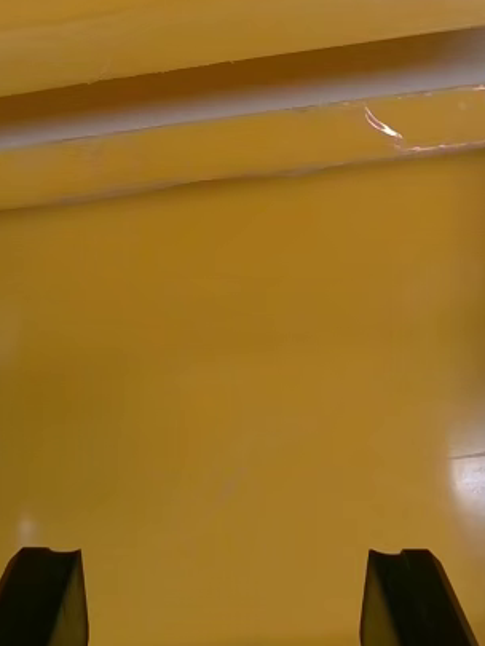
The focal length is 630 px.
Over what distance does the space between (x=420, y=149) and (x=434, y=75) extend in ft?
0.179

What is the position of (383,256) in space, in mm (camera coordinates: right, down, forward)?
(52, -25, 233)

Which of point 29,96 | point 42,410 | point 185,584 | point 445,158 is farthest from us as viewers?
point 185,584

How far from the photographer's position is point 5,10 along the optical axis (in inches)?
7.72

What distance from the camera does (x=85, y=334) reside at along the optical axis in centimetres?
24.3

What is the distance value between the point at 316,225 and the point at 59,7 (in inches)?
4.52

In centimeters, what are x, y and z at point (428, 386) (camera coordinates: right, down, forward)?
(7.4, 2.5, 25.6)

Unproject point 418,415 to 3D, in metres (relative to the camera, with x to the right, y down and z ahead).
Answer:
(0.071, 0.037, 0.261)

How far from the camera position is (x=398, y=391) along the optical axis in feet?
0.841

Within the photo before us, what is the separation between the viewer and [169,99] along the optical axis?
20.1 centimetres

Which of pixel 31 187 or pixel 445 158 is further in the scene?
pixel 445 158

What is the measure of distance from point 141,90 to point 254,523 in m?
0.186

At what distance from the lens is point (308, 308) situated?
0.241m

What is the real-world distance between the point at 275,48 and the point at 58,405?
0.169 metres

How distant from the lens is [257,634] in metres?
0.307

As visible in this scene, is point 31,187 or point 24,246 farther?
point 24,246

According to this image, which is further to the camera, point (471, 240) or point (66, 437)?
point (66, 437)

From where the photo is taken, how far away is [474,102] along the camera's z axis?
159 millimetres

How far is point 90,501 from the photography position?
275 millimetres

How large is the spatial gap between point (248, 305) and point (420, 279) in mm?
65

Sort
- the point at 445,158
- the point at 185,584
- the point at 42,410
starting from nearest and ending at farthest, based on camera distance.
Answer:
the point at 445,158 → the point at 42,410 → the point at 185,584

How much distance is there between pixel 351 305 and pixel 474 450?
0.280ft

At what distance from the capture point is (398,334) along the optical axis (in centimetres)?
24.6
